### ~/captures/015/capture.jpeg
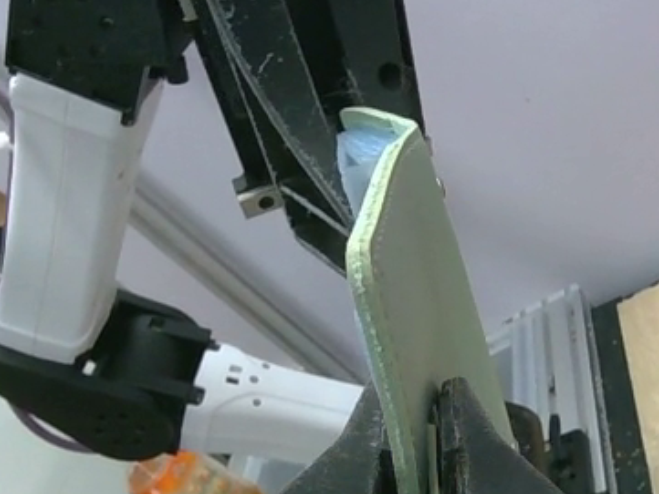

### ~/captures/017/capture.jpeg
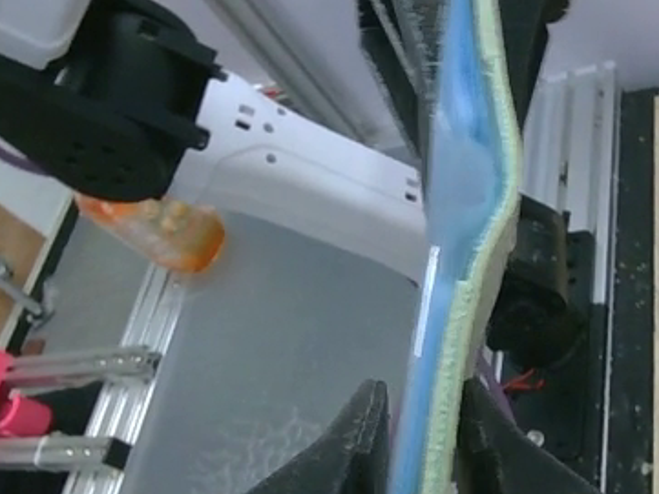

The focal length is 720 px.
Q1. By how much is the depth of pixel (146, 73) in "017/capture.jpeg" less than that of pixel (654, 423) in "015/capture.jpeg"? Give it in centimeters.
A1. 19.6 cm

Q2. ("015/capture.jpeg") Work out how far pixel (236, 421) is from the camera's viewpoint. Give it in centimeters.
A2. about 47.5 cm

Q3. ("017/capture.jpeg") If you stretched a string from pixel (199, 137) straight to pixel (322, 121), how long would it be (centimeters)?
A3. about 43.5 cm

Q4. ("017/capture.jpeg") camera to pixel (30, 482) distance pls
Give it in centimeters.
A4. about 92.2 cm

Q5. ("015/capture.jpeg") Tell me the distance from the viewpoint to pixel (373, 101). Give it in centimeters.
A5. about 24.0 cm

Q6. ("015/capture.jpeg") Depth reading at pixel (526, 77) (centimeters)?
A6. about 63.4 cm

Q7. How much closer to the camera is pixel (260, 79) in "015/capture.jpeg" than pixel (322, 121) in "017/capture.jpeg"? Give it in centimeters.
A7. 57.2 cm

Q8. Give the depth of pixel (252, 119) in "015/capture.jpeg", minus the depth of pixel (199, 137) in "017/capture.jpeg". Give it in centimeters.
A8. -12.3 cm

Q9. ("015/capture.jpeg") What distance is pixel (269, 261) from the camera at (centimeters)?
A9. about 80.8 cm

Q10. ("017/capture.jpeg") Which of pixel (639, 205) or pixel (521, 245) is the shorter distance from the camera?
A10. pixel (521, 245)

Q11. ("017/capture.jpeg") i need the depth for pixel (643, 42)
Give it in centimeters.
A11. about 64.7 cm

